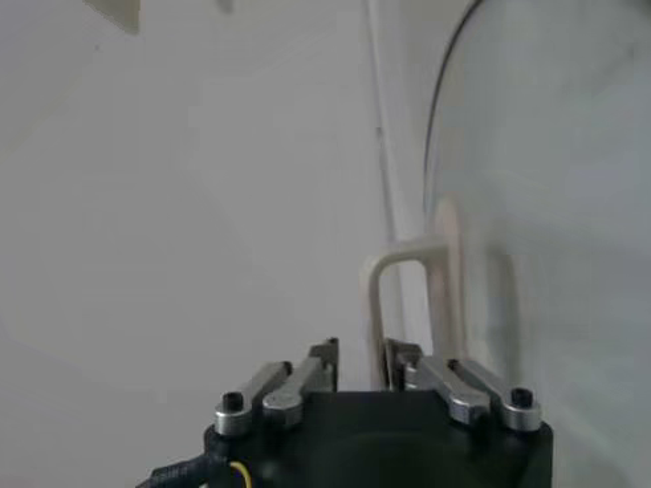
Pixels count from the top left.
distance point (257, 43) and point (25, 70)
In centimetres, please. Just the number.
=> 26.7
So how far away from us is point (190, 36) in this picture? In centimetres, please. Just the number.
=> 50.3
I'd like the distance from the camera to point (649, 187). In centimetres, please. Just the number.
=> 10.6
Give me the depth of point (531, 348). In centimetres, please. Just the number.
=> 18.2
